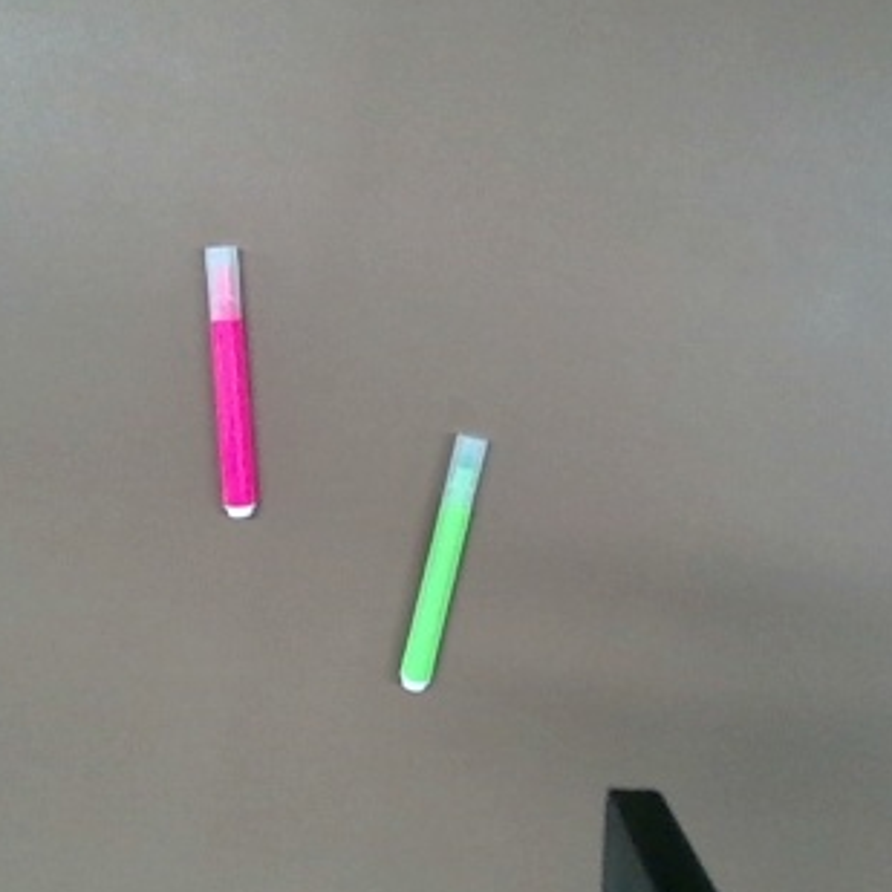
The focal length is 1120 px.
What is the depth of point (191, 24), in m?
0.530
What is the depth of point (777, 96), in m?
0.534
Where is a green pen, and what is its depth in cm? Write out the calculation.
Pixel: (466, 454)
Edges: (412, 691), (474, 436)
Size in the image = sqrt((474 - 412)^2 + (691 - 436)^2) = 262 px
True size: about 13.4 cm
Depth = focal length * true size / size in the image = 1120 * 13.4 / 262 = 57.3 cm
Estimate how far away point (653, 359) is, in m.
0.551
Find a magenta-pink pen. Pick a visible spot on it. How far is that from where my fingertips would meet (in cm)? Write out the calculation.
Where the fingertips would meet: at (288, 815), depth: about 16.4 cm
Magenta-pink pen: at (235, 446), depth: about 54.6 cm
Ahead = object depth - fingertip depth = 54.6 - 16.4 = 38.2 cm
Right of the fingertips: about -5.1 cm
Down from the fingertips: about -4.2 cm
Straight-line distance = sqrt(ahead^2 + right^2 + down^2) = sqrt(38.2^2 + (-5.1)^2 + (-4.2)^2) = 38.8 cm
